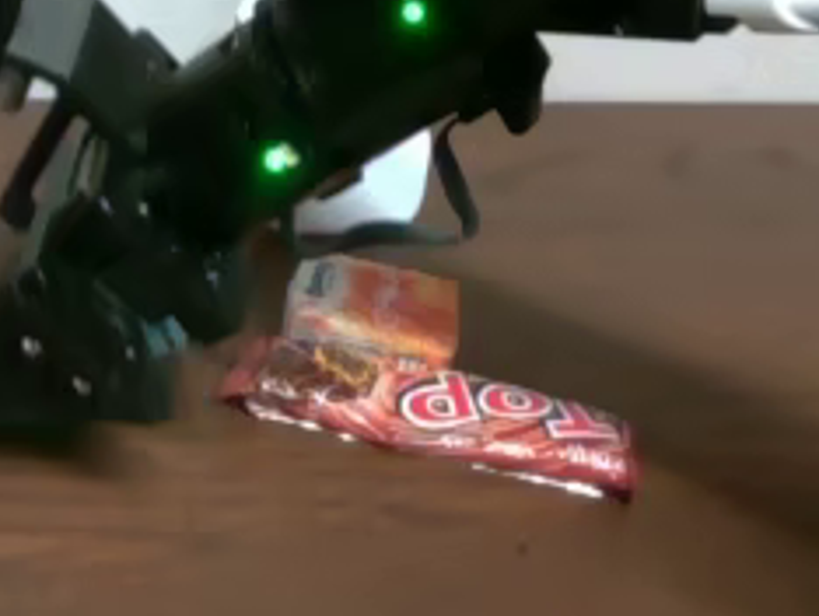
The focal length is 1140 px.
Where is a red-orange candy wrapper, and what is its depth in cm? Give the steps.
Pixel: (418, 407)
Opposite edges: (237, 365), (633, 457)
Apparent size = √((633 − 237)² + (457 − 365)²) = 407 px
Actual size ≈ 16.8 cm
Distance from the camera = focal length × actual size / apparent size = 1140 × 16.8 / 407 = 47.1 cm
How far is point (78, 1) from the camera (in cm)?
36.0
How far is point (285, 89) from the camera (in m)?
0.319
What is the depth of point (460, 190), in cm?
63.7
